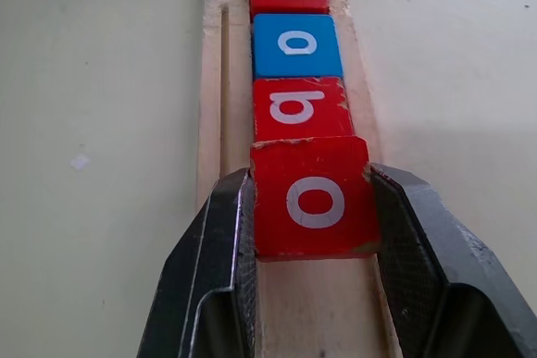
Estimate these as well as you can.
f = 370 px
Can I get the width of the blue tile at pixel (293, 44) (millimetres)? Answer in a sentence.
From the image, the width of the blue tile at pixel (293, 44) is estimated at 31 millimetres.
